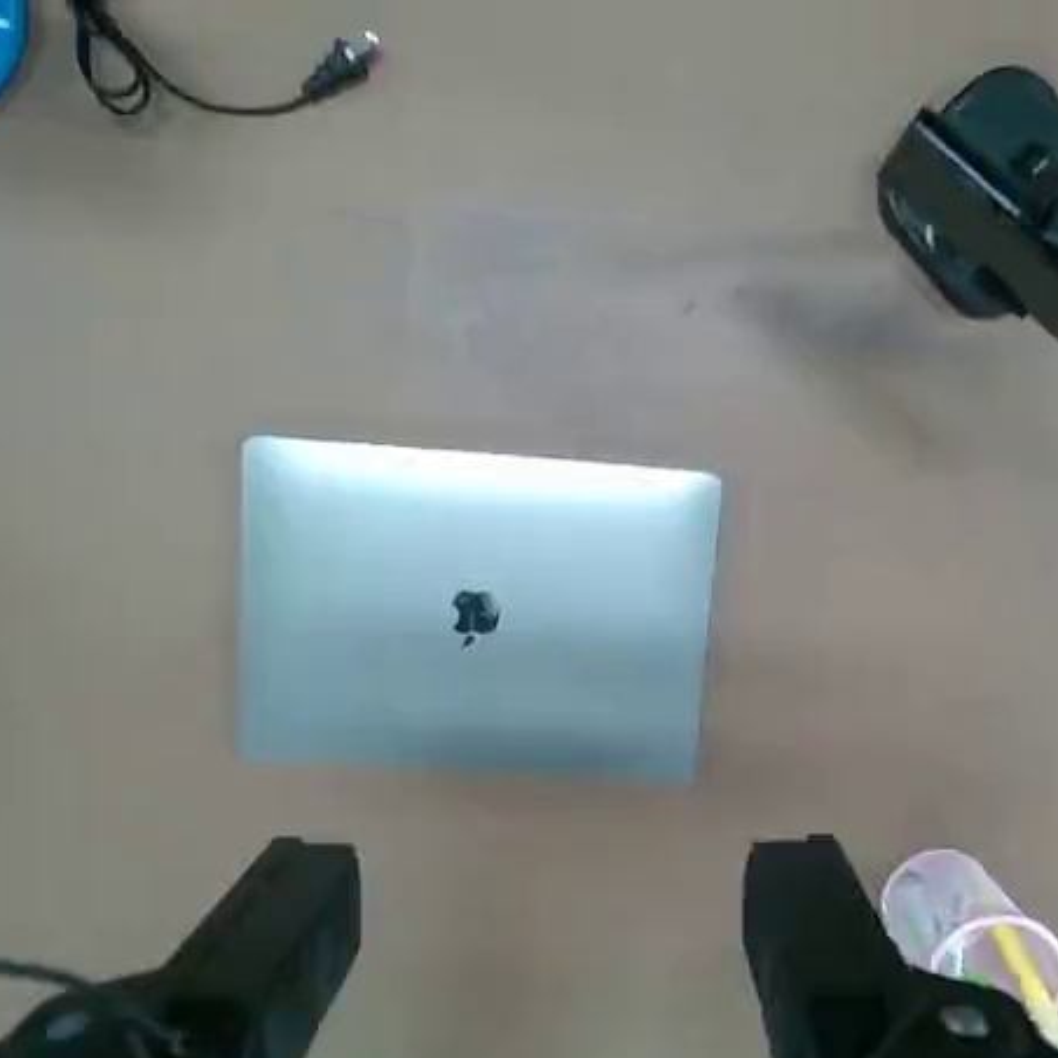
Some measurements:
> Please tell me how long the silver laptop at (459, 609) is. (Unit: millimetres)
305
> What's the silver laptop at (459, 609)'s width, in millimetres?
207
